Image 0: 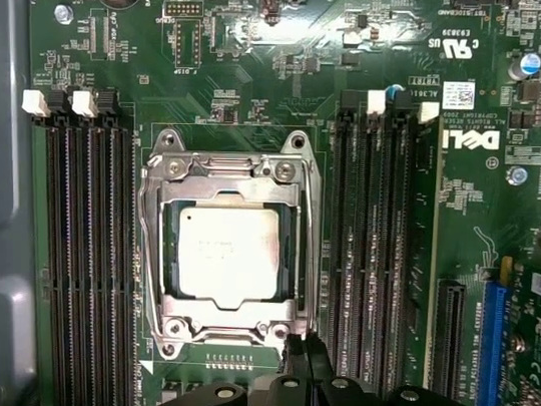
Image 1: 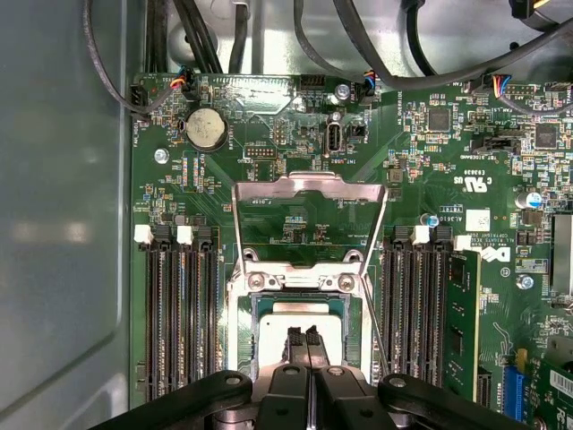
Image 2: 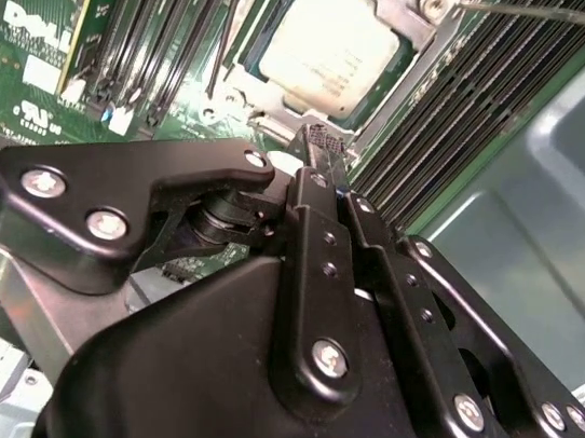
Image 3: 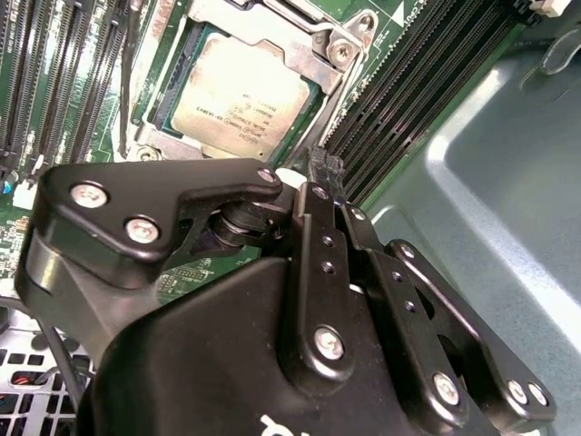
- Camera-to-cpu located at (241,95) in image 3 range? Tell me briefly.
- Looks like 13.1 cm.
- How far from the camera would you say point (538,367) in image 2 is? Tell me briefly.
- 10.2 cm or so.
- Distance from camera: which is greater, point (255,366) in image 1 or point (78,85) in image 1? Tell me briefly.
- Point (255,366) in image 1.
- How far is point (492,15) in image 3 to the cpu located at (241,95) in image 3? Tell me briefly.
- Roughly 10.0 cm.
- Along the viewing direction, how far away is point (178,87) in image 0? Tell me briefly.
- The depth is 17.2 cm.
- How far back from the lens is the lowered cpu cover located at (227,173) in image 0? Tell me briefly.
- Estimated at 16.6 cm.
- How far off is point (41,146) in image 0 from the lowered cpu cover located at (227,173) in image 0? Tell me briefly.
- approx 8.4 cm
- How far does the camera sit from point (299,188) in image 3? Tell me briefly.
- Estimated at 13.0 cm.
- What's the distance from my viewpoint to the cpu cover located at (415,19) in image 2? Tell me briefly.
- It's about 15.3 cm away.
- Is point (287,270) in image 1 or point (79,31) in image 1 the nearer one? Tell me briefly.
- Point (79,31) in image 1 is nearer the lens.
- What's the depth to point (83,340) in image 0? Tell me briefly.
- It's about 17.9 cm away.
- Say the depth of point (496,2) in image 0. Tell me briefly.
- 16.0 cm, roughly.
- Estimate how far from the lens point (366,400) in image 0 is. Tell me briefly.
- The depth is 10.2 cm.
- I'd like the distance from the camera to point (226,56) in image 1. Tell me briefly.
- I'd say 20.2 cm.
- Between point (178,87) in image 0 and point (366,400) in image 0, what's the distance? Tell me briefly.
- Roughly 13.9 cm.
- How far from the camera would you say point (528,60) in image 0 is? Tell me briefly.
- Estimated at 15.3 cm.
